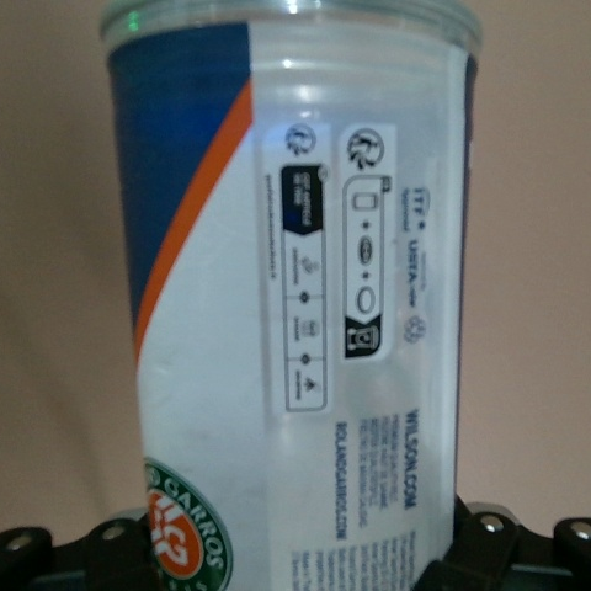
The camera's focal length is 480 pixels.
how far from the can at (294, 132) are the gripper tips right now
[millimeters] 121
